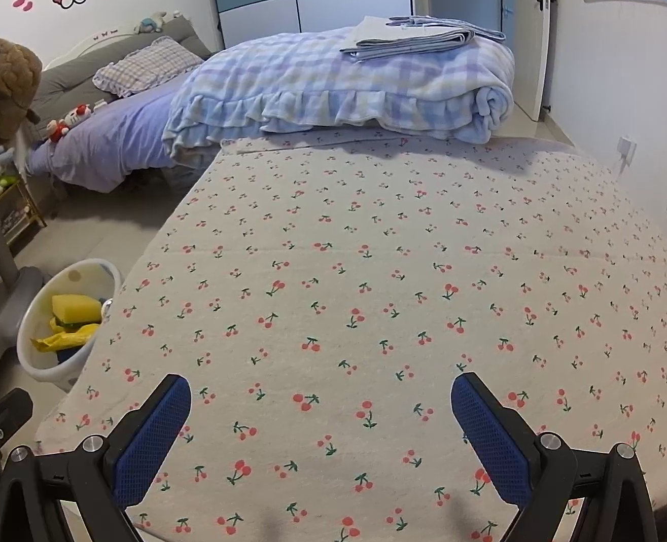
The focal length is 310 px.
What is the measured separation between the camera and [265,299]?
0.264m

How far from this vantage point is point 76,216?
1.123 meters

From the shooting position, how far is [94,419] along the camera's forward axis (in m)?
0.180

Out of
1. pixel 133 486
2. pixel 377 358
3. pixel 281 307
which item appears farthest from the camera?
pixel 281 307

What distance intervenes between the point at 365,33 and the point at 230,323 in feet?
1.682

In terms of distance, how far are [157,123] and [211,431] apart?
2.673 feet

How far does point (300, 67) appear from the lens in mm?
456

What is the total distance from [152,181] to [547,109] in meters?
2.328

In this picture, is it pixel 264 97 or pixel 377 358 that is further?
pixel 264 97

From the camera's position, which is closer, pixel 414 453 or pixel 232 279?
pixel 414 453

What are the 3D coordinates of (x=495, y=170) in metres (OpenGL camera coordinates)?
(0.244, 0.154, -0.411)

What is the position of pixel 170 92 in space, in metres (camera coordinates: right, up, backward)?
(-0.476, 0.540, -0.729)

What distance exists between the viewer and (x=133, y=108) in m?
0.731

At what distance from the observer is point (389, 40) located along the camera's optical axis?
1.268 ft

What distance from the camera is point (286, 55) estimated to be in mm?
478

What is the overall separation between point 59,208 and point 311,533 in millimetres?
1984

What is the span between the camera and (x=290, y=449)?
6.80 inches

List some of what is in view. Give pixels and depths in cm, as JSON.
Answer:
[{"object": "cherry-print tablecloth", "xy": [372, 286], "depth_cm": 26.8}, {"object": "rolled plaid blanket", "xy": [346, 88], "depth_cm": 42.8}]
